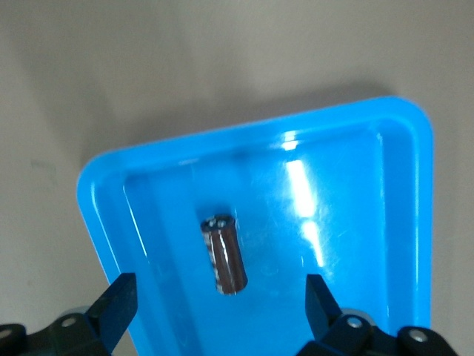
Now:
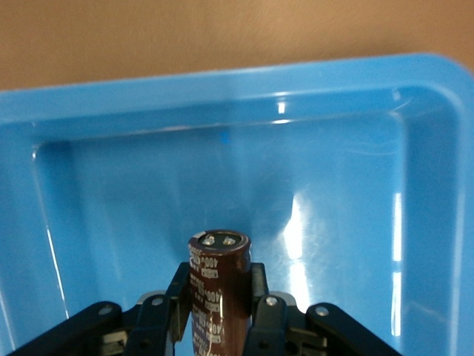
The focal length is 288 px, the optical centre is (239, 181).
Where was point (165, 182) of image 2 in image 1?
[214, 191]
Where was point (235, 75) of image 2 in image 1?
[261, 125]
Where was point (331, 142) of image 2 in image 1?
[328, 153]
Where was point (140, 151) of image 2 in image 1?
[195, 173]
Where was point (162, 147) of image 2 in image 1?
[210, 169]
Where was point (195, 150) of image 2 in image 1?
[233, 168]
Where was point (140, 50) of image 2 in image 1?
[188, 103]
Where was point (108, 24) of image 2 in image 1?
[164, 88]
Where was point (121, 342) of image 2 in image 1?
on the gripper
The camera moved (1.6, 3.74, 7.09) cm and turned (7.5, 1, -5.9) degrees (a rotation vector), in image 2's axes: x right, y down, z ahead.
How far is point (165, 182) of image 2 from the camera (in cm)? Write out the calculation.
Match in image 1: (214, 191)
Lens distortion: small
Corrected for the turn = (214, 191) rotated by (-7.5, -1, 5.9) degrees = (206, 226)
Parallax in y = 226 - 182 = 44 px
Pixels from centre = 226 - 181 = 45 px
Depth = (focal length * move down - pixels from centre * move ahead) / parallax = (288 * 3.74 - 45 * 7.09) / 44 = (1077.12 - 319.05) / 44 = 758.07 / 44 = 17.2 cm
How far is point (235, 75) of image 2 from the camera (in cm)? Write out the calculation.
Match in image 1: (261, 125)
Lens distortion: small
Corrected for the turn = (261, 125) rotated by (-7.5, -1, 5.9) degrees = (259, 166)
Parallax in y = 166 - 75 = 91 px
Pixels from centre = 166 - 181 = -15 px
Depth = (focal length * move down - pixels from centre * move ahead) / parallax = (288 * 3.74 - (-15) * 7.09) / 91 = (1077.12 - (-106.35)) / 91 = 1183.47 / 91 = 13.0 cm
